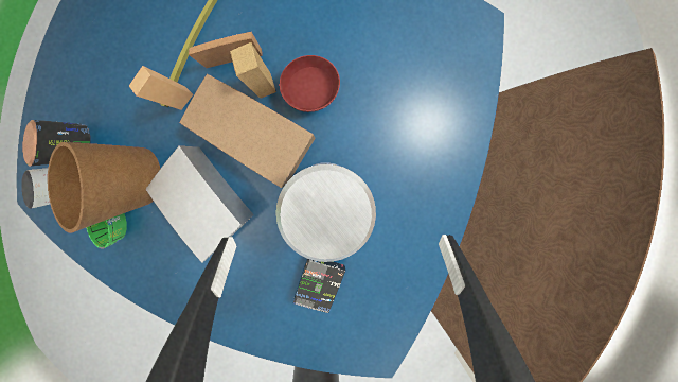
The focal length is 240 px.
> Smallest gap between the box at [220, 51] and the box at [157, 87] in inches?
Approximately 1.4 inches.
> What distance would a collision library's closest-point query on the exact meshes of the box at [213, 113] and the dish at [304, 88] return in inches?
Approximately 0.6 inches.
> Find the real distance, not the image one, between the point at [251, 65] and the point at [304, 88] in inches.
Approximately 3.5 inches.
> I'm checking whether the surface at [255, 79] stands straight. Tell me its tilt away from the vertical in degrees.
Approximately 0 deg.
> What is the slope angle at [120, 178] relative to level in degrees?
Approximately 88 deg.
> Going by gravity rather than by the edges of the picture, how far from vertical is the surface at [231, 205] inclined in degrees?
Approximately 1 deg.
